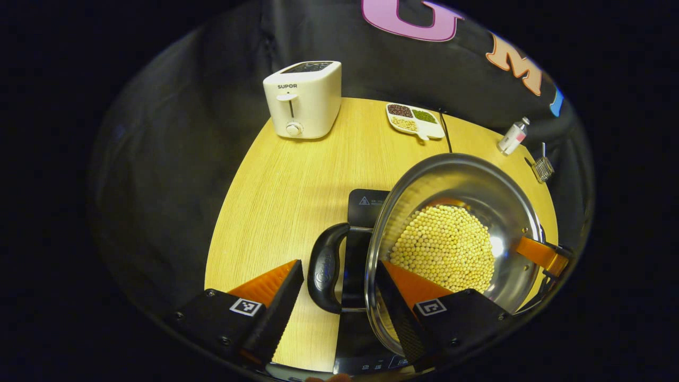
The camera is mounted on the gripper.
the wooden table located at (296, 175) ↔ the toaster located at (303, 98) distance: 16 cm
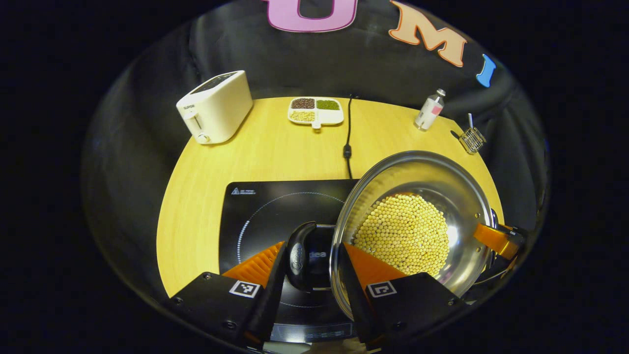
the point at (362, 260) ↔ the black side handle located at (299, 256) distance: 5 cm
